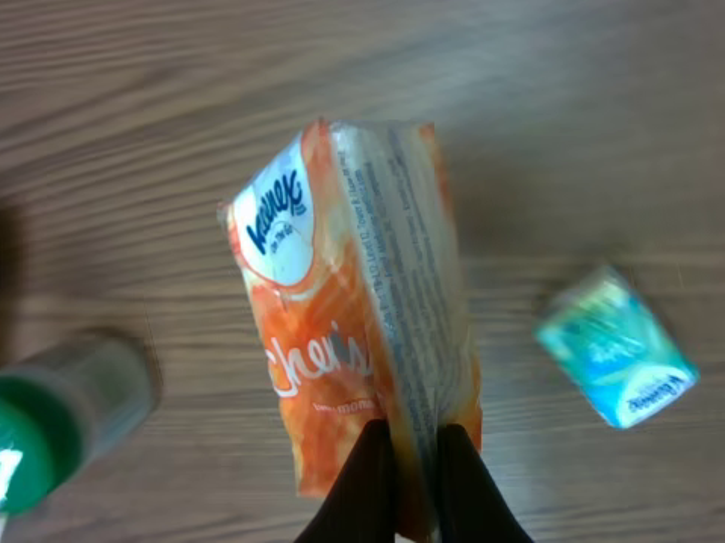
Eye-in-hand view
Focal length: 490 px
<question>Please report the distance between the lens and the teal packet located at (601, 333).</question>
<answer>about 9.7 in</answer>
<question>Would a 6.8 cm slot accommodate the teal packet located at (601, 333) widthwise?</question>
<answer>yes</answer>
